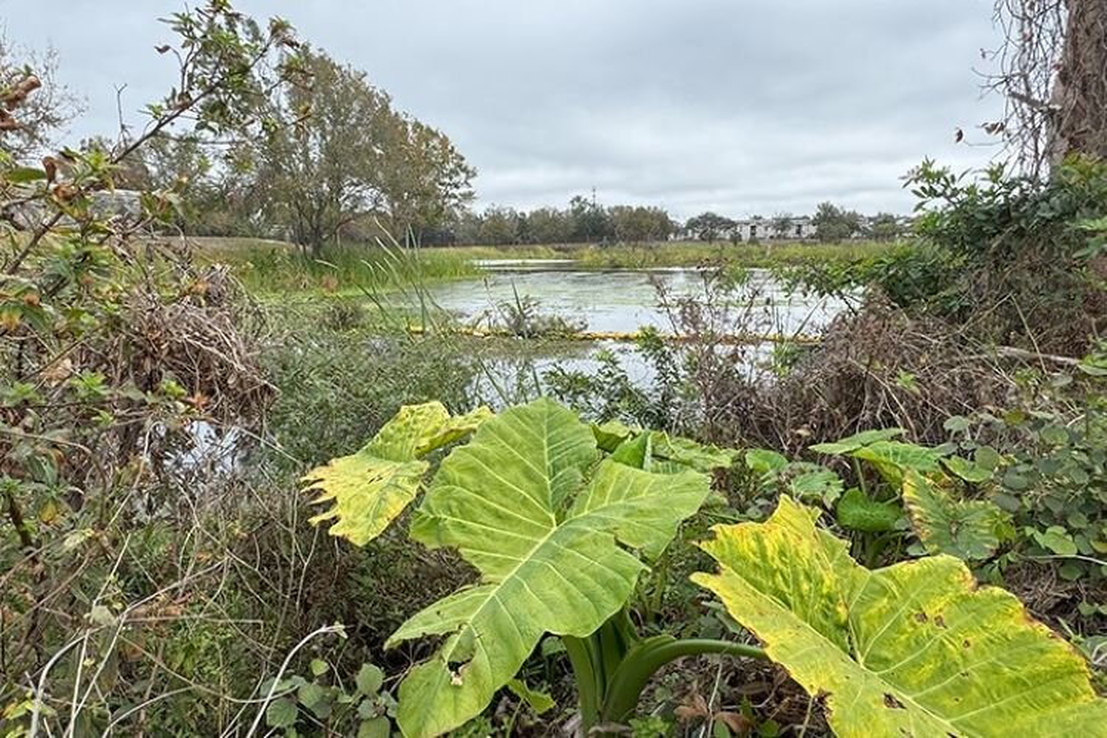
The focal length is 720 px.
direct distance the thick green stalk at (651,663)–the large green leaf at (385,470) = 2.0 ft
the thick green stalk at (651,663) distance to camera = 4.0 ft
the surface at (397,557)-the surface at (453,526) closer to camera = the surface at (453,526)
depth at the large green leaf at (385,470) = 4.7 ft
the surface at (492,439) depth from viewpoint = 4.4 ft
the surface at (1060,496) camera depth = 4.4 ft
